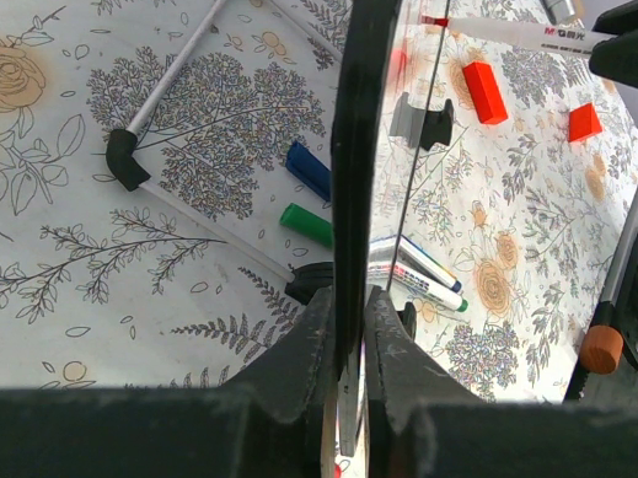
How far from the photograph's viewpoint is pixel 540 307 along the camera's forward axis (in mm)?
403

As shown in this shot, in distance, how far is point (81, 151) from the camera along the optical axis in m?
0.22

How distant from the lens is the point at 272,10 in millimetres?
308

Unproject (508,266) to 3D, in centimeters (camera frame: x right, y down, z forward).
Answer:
(14.4, 2.0, 39.1)

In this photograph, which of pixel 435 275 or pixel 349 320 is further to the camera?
pixel 435 275

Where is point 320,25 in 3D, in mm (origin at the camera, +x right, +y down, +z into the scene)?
(1, -134, 331)

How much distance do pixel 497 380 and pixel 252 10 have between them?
275 mm

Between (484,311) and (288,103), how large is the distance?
19.1 cm

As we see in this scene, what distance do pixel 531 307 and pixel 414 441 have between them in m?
0.40

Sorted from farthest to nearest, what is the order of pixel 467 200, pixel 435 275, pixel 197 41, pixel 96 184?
1. pixel 467 200
2. pixel 435 275
3. pixel 197 41
4. pixel 96 184

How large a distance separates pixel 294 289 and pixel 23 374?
11.6 cm

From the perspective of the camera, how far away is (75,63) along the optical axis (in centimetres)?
22.5

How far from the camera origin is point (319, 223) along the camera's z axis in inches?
10.87

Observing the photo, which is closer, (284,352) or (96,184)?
(284,352)

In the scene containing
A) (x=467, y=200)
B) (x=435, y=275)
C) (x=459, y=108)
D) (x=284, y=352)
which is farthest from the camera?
(x=459, y=108)

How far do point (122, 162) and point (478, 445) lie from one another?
215 mm

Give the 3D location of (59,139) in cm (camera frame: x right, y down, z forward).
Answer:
(-10.1, -3.9, 21.3)

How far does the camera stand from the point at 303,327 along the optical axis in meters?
0.11

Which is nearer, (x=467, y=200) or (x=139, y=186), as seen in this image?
(x=139, y=186)

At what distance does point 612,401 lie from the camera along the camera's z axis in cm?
42.6

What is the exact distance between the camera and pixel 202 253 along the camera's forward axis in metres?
0.24

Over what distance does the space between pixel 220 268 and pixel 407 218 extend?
0.14m

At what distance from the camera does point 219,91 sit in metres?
0.27
